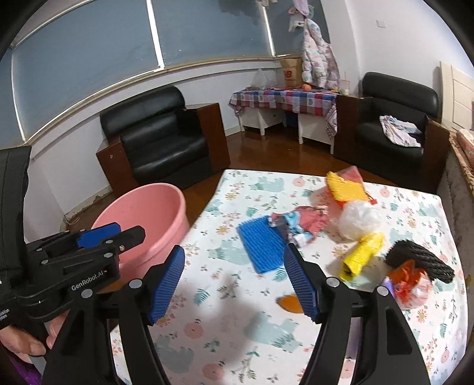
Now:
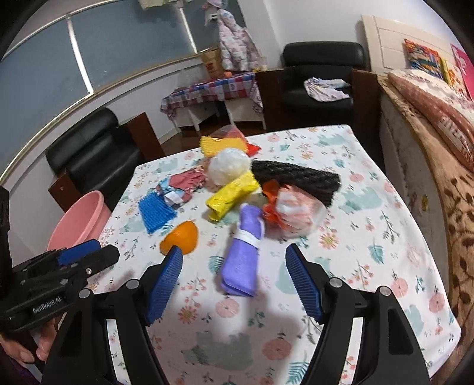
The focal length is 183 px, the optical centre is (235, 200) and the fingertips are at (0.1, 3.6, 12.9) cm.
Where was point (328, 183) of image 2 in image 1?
[448, 277]
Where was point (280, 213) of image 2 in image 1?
[413, 294]
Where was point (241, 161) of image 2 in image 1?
[379, 223]
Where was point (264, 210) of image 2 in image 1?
[400, 287]
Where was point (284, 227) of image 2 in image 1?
[403, 301]
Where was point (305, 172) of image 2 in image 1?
[440, 265]
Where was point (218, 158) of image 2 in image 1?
[358, 212]
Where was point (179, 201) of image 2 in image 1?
[303, 244]
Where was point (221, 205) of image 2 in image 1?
[357, 267]
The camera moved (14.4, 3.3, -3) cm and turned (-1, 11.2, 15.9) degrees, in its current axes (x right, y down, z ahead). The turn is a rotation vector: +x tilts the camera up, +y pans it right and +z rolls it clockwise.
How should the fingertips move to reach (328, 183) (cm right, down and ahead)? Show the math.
In image 1: (448, 277)
Lens distortion: too large to triangulate
Depth ~ 14.9 cm
Right of the camera ~ 8.4 cm
Down from the camera ~ -1.5 cm
From the fingertips = (right, down, depth) - fingertips = (8.4, -1.5, 14.9) - (0.1, 3.6, 12.9) = (8.3, -5.1, 2.0) cm
Between the fingers? no
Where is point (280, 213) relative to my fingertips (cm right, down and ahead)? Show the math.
In image 1: (413, 294)
Lens distortion: too large to triangulate
Depth ~ 17.0 cm
Right of the camera = (x - centre x) * depth / focal length = (280 - 235) * 17.0 / 183 = 4.2 cm
Down from the camera = (y - centre y) * depth / focal length = (213 - 200) * 17.0 / 183 = 1.2 cm
From the fingertips = (right, down, depth) - fingertips = (4.2, 1.2, 17.0) - (0.1, 3.6, 12.9) = (4.1, -2.4, 4.1) cm
Between the fingers? no
